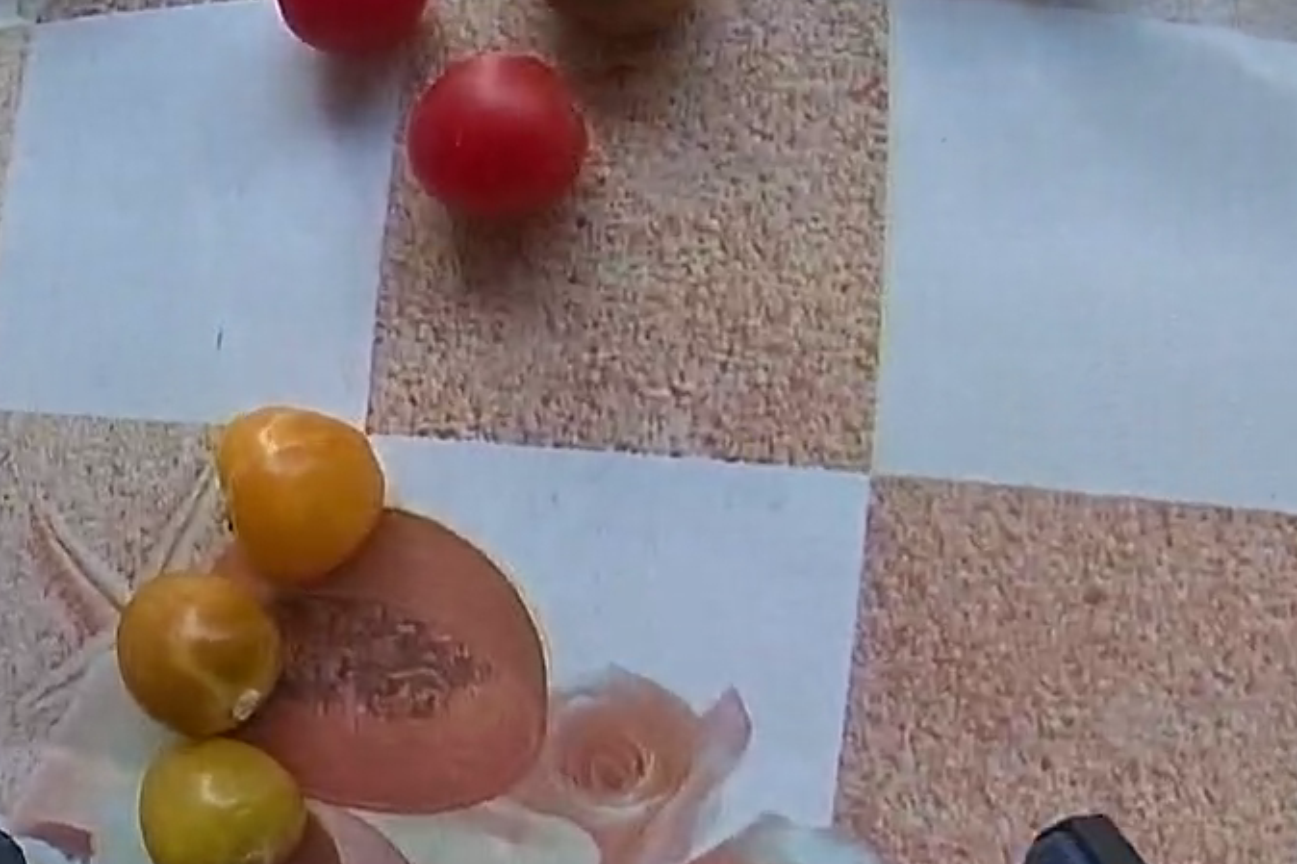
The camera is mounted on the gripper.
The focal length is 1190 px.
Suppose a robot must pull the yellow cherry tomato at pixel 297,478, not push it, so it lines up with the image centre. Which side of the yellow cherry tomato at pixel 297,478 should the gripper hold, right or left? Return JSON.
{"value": "right"}
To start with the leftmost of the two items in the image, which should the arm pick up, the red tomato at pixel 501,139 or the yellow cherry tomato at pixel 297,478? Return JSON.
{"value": "the yellow cherry tomato"}
